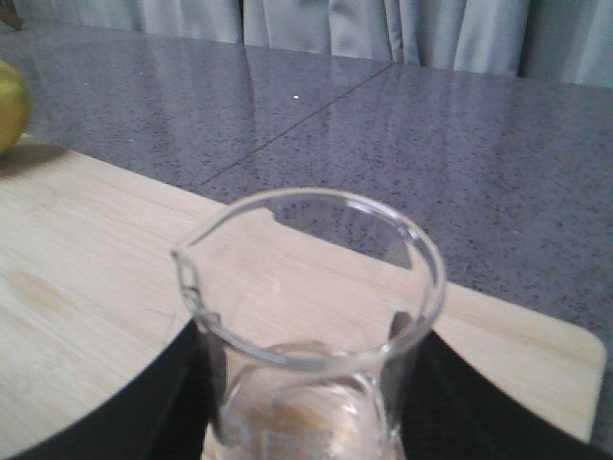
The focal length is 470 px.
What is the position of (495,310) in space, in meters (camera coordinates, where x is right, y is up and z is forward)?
(0.062, -0.031, 0.159)

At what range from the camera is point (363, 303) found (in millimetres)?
107

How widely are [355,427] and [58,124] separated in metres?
0.384

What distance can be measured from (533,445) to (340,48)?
1.674 feet

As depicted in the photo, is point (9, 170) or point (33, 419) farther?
point (9, 170)

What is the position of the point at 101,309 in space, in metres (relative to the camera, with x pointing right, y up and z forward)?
(-0.075, -0.032, 0.169)

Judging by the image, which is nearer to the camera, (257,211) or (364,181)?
(257,211)

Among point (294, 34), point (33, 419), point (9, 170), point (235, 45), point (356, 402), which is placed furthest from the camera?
point (235, 45)

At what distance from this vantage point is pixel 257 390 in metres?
0.069

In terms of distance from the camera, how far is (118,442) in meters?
0.065

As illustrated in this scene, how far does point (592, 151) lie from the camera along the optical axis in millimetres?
299

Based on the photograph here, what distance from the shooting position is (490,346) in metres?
0.146

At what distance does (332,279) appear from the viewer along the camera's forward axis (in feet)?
0.353

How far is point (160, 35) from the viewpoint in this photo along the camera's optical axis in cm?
64.3

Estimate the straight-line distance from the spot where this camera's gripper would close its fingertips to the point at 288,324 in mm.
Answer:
18

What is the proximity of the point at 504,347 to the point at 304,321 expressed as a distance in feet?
0.250

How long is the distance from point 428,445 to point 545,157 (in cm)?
25.4

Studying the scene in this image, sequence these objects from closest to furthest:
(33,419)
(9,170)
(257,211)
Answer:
(257,211) → (33,419) → (9,170)

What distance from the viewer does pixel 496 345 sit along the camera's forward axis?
0.481 ft

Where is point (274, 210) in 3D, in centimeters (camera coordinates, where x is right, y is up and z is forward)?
(-0.7, 0.2, 9.5)

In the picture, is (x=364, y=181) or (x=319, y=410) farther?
(x=364, y=181)

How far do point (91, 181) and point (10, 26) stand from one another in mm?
665

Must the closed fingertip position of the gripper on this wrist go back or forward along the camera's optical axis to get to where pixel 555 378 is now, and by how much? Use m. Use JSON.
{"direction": "forward", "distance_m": 0.018}

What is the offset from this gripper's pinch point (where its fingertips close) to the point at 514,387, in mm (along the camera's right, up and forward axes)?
(57, -16, 16)

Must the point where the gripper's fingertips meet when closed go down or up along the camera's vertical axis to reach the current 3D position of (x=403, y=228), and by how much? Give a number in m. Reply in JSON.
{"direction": "up", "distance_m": 0.030}

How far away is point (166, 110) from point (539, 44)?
0.337 metres

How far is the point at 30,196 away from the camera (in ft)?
0.789
